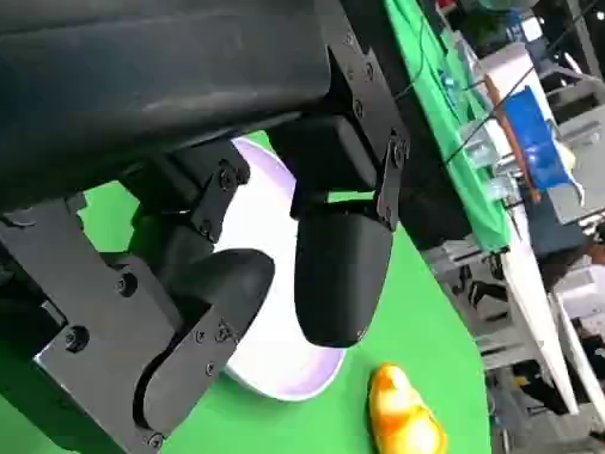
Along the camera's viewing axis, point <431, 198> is 998 mm out.
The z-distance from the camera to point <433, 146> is 938 mm.
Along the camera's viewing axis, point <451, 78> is 1060 mm out.
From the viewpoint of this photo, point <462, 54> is 1500 mm away.
